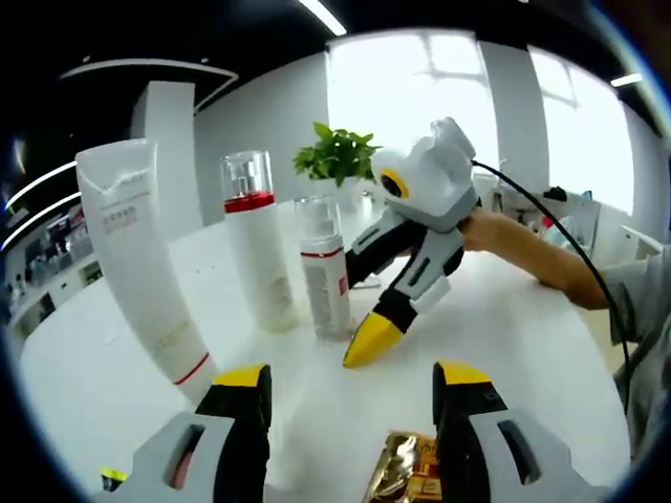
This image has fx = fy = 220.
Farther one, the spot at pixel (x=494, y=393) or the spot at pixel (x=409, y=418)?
The spot at pixel (x=409, y=418).
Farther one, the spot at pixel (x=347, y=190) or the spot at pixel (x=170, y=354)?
The spot at pixel (x=347, y=190).
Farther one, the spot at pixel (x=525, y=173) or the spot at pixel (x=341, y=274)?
The spot at pixel (x=525, y=173).
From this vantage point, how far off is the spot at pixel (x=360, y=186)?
Around 33 in.
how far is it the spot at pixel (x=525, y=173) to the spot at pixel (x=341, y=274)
Around 93 in.
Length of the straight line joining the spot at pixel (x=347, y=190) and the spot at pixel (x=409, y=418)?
Around 32 in.
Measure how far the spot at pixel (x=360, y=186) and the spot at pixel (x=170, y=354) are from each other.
Around 33 in.
